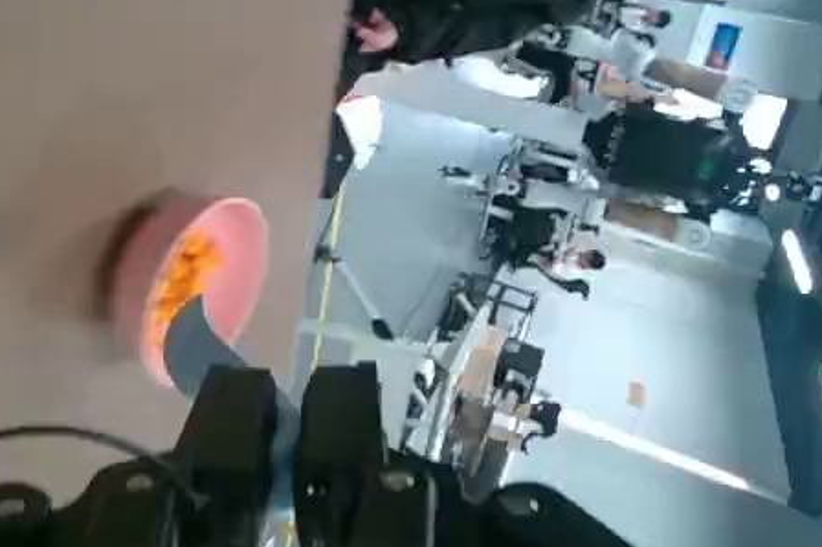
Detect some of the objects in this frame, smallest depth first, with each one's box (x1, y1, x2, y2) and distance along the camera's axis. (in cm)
- orange food pieces: [149, 229, 224, 349]; 52.2 cm
- pink bowl: [110, 191, 268, 387]; 53.8 cm

